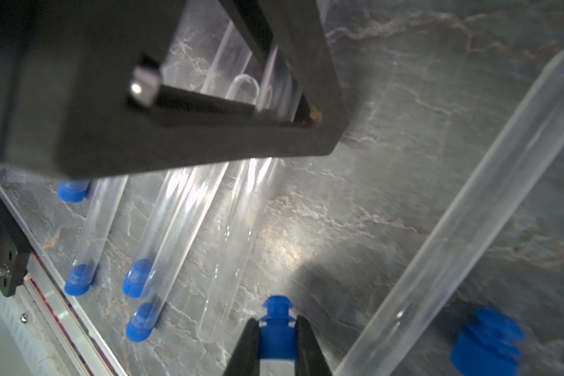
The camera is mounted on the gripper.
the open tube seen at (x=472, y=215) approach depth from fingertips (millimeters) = 8
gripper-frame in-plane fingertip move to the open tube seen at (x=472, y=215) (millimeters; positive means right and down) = [68, -48]
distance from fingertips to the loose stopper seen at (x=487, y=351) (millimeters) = 70
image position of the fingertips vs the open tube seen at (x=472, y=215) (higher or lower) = lower
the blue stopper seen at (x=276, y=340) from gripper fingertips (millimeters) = 13
